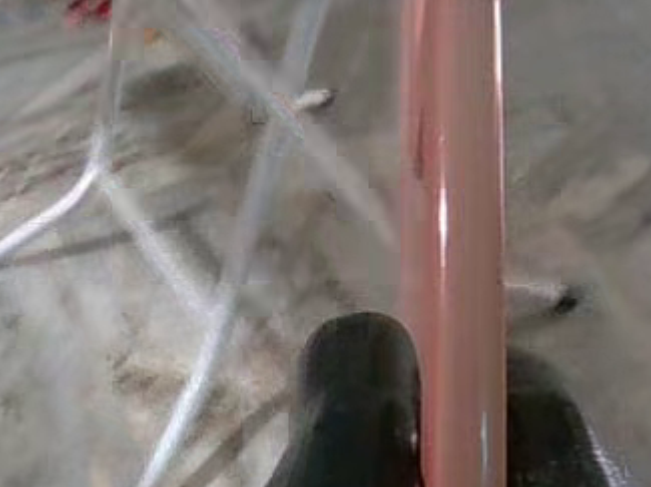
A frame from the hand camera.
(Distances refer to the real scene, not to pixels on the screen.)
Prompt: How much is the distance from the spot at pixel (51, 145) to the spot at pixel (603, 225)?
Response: 33.7 inches

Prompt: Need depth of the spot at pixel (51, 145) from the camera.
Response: 52.3 inches

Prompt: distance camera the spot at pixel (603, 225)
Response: 42.5 inches

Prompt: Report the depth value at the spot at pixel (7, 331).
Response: 41.3 inches

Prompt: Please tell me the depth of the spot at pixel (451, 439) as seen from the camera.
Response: 2.4 inches

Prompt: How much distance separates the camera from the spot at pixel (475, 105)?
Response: 2.9 inches

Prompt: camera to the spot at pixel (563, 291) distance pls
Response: 38.0 inches

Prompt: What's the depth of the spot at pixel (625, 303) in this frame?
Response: 38.6 inches

